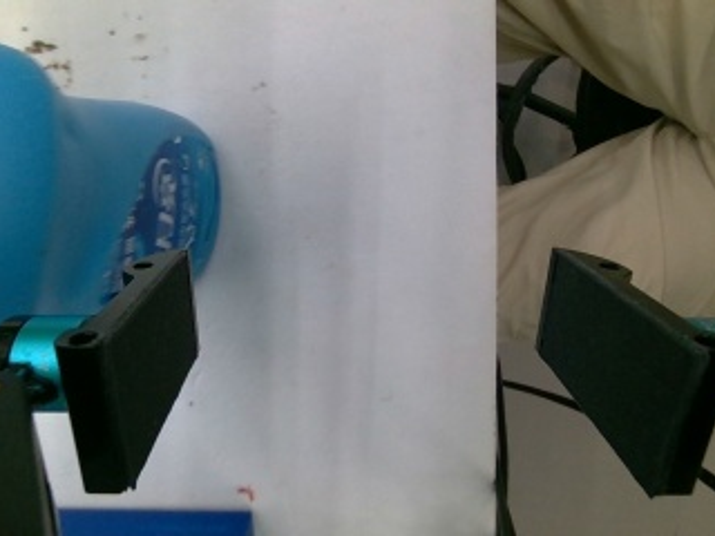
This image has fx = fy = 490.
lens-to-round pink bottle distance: no round pink bottle in this image
